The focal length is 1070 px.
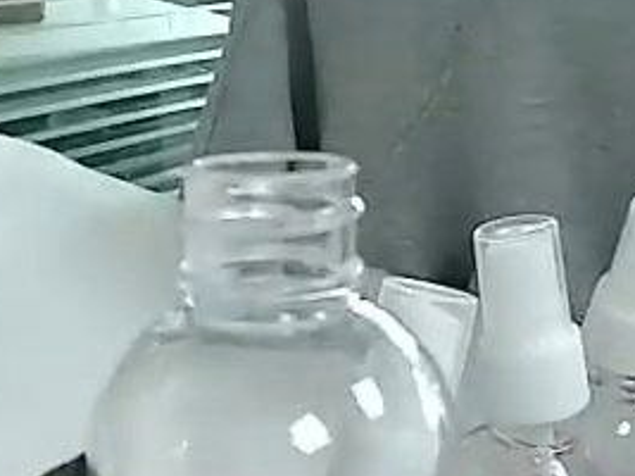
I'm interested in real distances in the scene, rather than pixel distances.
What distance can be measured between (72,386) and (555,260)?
239 millimetres

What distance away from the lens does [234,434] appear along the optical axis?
0.119 meters

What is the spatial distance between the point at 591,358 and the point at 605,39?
0.208 m

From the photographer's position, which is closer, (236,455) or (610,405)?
(236,455)

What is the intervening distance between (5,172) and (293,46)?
0.652 ft

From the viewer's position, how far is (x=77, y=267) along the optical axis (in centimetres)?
52.1

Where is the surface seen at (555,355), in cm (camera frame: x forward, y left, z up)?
(24.4, -5.4, -2.7)

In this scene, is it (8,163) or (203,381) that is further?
(8,163)

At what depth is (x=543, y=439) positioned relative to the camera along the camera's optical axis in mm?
251

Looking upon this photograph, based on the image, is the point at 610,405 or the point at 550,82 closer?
the point at 610,405

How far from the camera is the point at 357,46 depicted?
0.521 meters

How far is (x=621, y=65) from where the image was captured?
45.1 centimetres

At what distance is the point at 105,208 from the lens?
1.961 feet

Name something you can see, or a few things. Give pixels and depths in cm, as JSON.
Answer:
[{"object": "capped bottles", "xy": [524, 358], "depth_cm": 24.3}, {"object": "open-necked bottle", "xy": [265, 465], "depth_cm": 11.8}]

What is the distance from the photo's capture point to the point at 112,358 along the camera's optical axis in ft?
1.461

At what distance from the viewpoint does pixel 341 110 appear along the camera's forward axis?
542mm

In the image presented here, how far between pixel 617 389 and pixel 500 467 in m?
0.051

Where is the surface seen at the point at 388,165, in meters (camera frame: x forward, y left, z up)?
(0.542, -0.035, 0.036)
